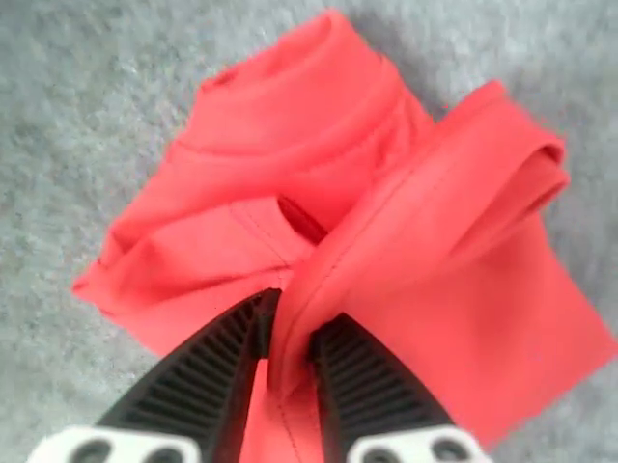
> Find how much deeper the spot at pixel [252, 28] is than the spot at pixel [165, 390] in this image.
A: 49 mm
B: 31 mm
A: 49 mm
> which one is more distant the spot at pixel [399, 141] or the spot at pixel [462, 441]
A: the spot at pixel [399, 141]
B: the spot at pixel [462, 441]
A: the spot at pixel [399, 141]
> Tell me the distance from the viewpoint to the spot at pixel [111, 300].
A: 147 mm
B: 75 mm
A: 147 mm
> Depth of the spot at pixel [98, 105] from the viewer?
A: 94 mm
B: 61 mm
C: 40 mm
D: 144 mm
D: 144 mm
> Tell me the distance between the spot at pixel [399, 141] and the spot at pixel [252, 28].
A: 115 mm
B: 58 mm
B: 58 mm
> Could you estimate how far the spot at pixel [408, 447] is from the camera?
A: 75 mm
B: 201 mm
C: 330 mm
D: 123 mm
A: 75 mm
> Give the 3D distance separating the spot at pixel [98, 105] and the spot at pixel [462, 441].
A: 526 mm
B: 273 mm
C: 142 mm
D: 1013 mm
C: 142 mm
